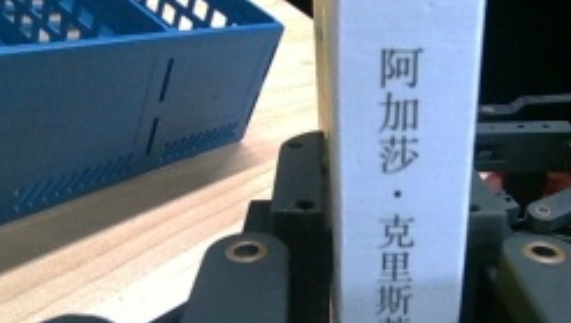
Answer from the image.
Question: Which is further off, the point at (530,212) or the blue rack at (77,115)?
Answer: Of the point at (530,212) and the blue rack at (77,115), the camera is farther from the blue rack at (77,115).

